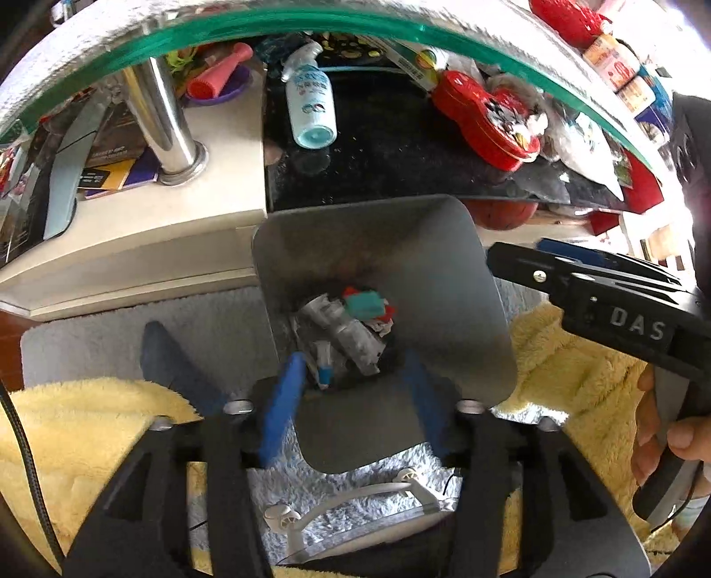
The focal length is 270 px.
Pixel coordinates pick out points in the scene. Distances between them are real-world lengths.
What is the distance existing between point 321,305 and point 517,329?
26.6 centimetres

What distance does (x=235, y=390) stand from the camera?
35.8cm

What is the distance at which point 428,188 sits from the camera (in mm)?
252

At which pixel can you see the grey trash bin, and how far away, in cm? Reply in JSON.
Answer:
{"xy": [467, 285], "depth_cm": 23.2}

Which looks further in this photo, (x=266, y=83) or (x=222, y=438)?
(x=266, y=83)

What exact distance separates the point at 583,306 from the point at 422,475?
1.492ft

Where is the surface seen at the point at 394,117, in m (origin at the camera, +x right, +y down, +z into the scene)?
(0.043, -0.192, 0.268)

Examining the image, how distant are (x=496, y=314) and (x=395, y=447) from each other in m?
0.139

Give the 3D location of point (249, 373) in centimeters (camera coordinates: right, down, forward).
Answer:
(-15.8, 12.8, 37.0)

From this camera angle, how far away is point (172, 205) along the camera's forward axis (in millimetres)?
184

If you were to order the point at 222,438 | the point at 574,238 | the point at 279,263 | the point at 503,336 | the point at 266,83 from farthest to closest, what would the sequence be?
the point at 574,238 > the point at 266,83 > the point at 503,336 > the point at 279,263 > the point at 222,438

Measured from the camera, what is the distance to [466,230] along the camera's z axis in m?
0.231

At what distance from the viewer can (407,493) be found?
0.364 meters

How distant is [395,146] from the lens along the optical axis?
257 millimetres

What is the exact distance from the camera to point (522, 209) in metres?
0.339

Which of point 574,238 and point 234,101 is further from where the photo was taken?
point 574,238

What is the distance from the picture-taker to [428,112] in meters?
0.284

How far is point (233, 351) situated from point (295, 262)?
0.828ft
